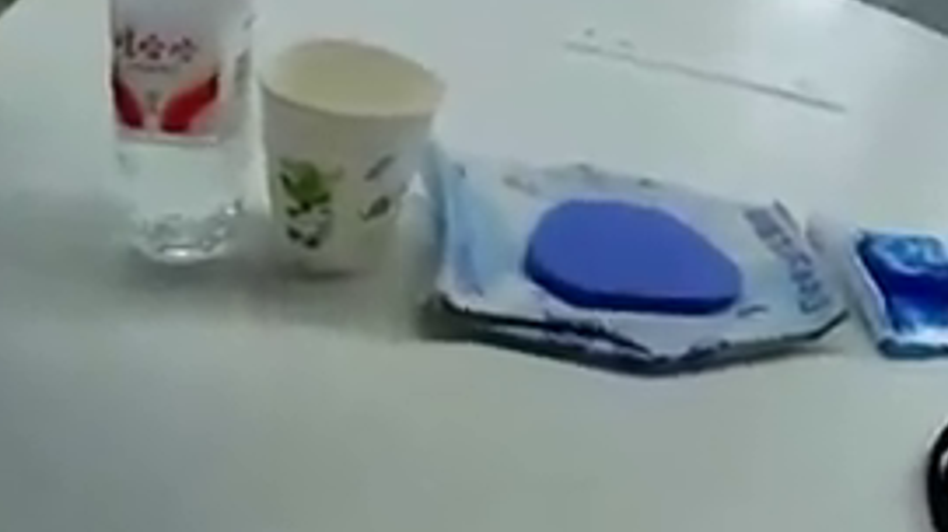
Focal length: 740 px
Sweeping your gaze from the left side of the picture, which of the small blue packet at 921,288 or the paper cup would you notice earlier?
the paper cup
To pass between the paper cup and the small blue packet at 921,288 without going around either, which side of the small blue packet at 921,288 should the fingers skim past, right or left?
left
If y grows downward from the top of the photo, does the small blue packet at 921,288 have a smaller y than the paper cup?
no
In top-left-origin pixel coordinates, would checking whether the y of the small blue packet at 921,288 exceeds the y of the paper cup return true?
yes
